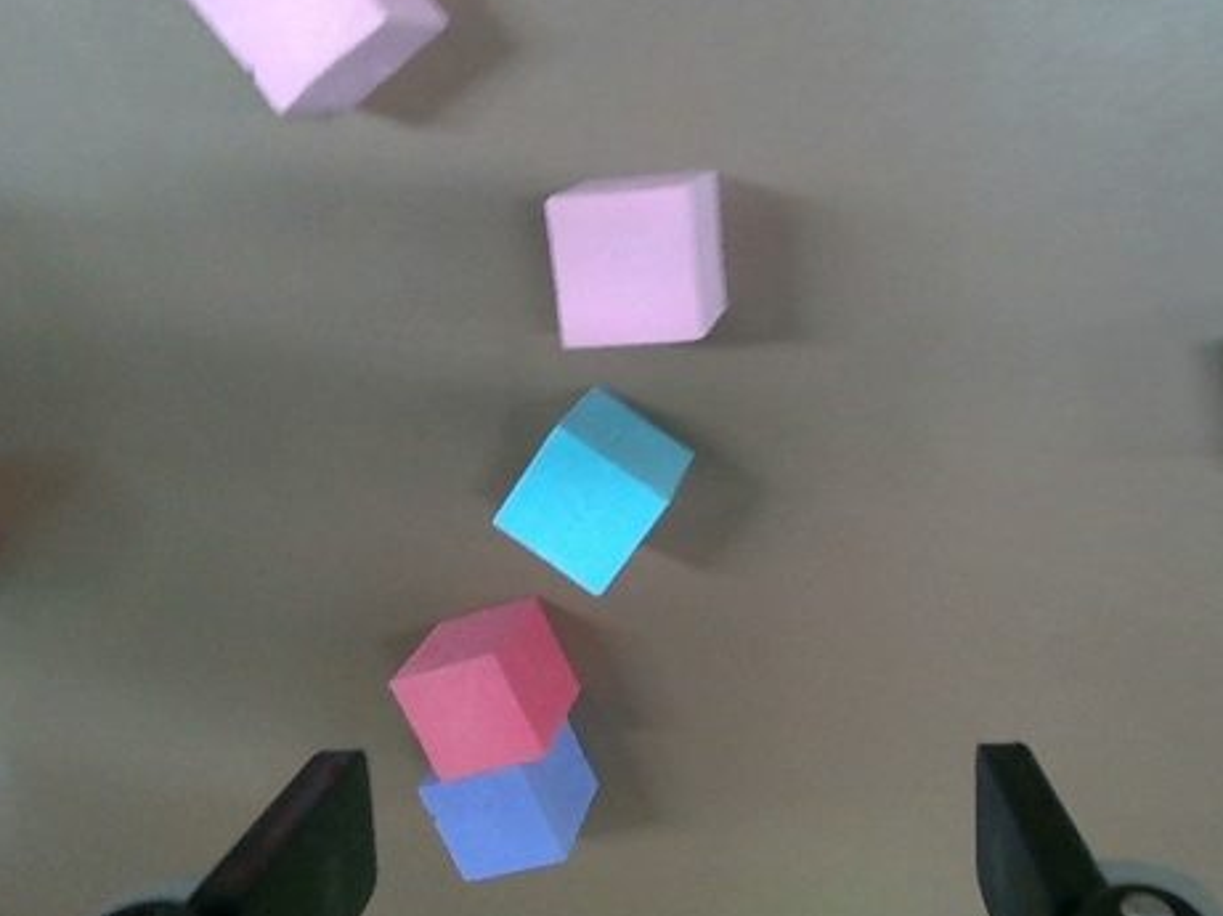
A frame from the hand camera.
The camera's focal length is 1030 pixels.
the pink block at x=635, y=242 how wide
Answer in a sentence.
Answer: In reality, the pink block at x=635, y=242 is 69 mm wide.
